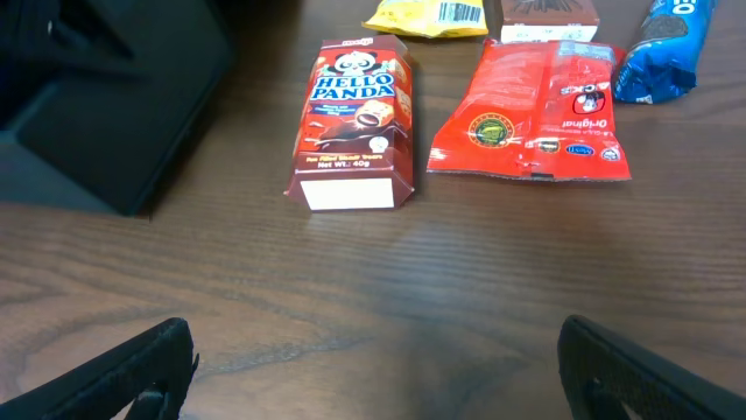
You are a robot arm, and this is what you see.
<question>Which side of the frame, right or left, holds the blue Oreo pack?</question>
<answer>Right.</answer>
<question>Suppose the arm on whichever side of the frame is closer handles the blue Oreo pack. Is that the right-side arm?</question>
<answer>Yes.</answer>
